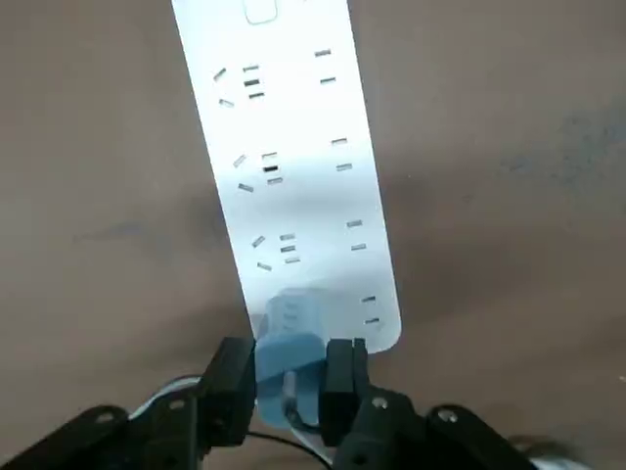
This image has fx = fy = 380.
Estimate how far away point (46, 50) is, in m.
0.20
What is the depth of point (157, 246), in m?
0.22
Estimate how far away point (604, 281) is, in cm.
22.8
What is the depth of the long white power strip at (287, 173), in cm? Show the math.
Physical span ≈ 8.0 cm
Edge pixels: (217, 186), (373, 158)
Span in pixels = sqrt((373 - 217)^2 + (186 - 158)^2) = 158 px
Depth = focal length * physical span / span in pixels = 380 * 8.0 / 158 = 19.2 cm
